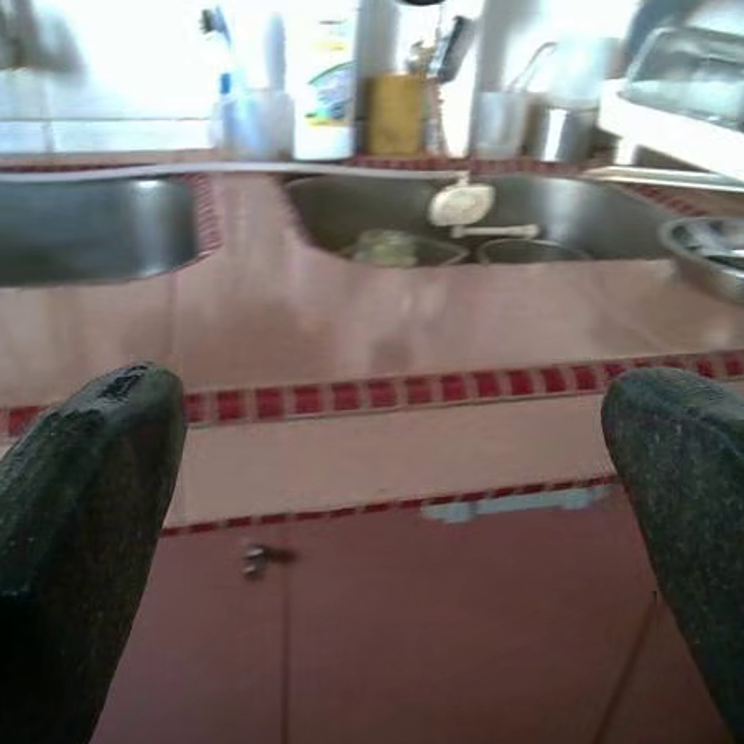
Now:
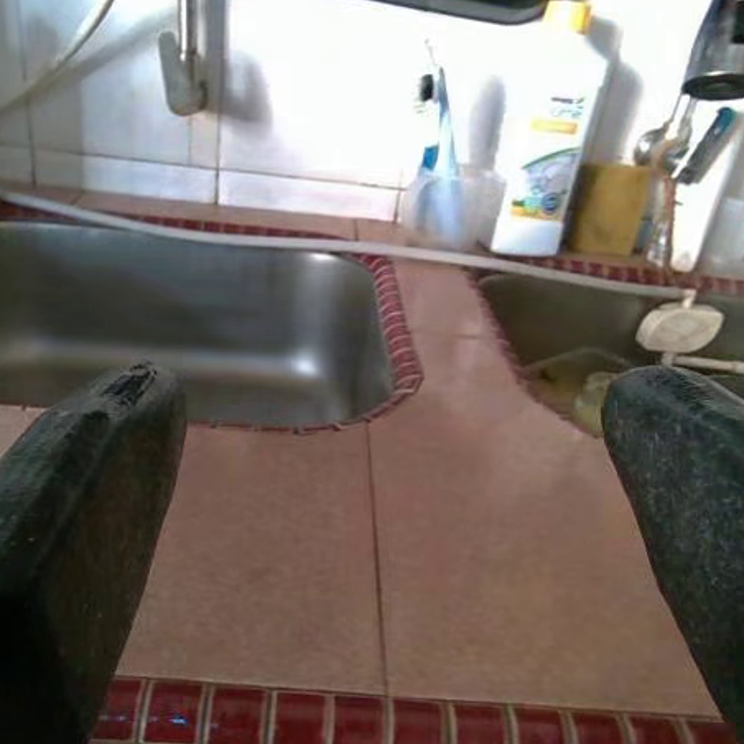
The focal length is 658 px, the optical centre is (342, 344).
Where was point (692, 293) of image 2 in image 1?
[465, 174]
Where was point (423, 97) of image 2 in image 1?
[206, 29]
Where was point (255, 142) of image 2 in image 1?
[76, 91]
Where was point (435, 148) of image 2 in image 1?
[228, 75]
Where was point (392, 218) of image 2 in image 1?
[210, 145]
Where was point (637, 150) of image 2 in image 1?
[407, 61]
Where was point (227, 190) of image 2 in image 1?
[58, 138]
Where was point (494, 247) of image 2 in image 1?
[297, 155]
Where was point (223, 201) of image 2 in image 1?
[56, 149]
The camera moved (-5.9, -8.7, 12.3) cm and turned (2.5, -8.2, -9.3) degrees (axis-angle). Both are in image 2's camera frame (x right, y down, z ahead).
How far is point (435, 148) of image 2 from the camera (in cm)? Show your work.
In image 1: (228, 75)
Lens distortion: small
Without the rotation = (228, 75) rotated by (-2.5, 8.2, 9.3) degrees = (365, 103)
Parallax in x = 365 - 435 = -70 px
Pixels from centre = 365 - 342 = 23 px
Depth = (focal length * move right - pixels from centre * move ahead) / parallax = (658 * (-5.9) - 23 * 12.3) / (-70) = (-3882.2 - 282.9) / (-70) = -4165.1 / (-70) = 59.5 cm
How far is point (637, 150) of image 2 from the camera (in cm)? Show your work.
In image 1: (407, 61)
Lens distortion: small
Without the rotation = (407, 61) rotated by (-2.5, 8.2, 9.3) degrees = (545, 109)
Parallax in x = 545 - 637 = -92 px
Pixels from centre = 545 - 342 = 203 px
Depth = (focal length * move right - pixels from centre * move ahead) / parallax = (658 * (-5.9) - 203 * 12.3) / (-92) = (-3882.2 - 2496.9) / (-92) = -6379.1 / (-92) = 69.3 cm
